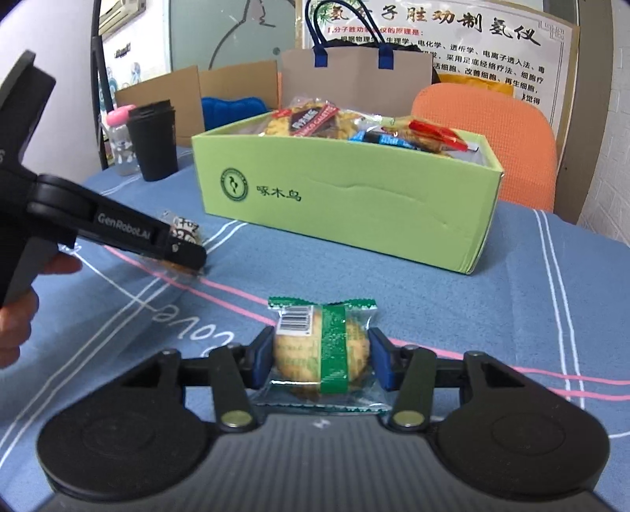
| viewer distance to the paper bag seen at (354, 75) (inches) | 25.9 |
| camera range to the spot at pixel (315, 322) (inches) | 5.4 |
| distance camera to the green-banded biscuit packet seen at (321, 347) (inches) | 5.0 |
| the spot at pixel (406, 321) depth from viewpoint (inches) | 7.3 |
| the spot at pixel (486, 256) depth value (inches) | 9.5 |
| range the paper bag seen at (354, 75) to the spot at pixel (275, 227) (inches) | 24.0 |
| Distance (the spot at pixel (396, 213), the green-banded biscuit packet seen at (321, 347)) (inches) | 5.1 |
